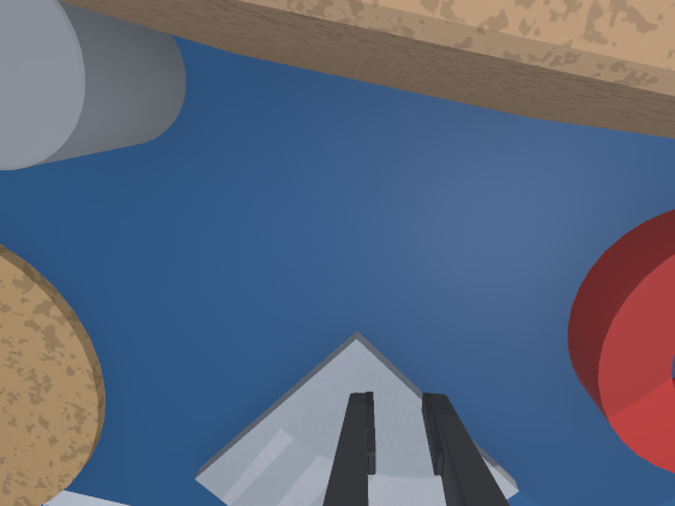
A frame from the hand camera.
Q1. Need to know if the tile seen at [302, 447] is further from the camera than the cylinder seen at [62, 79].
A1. Yes

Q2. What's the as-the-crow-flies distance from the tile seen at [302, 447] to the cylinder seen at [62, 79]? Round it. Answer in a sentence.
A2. It comes to 11 cm.

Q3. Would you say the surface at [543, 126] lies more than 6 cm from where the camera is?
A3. Yes

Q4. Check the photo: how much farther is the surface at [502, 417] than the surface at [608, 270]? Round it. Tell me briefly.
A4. About 2 cm further away.

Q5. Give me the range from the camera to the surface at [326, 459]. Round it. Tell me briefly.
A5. Estimated at 14 cm.

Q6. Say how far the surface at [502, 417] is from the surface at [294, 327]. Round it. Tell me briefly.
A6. Estimated: 6 cm.

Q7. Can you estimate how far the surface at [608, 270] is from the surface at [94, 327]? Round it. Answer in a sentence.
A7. I get 13 cm.

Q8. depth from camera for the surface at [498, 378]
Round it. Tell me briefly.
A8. About 13 cm from the camera.

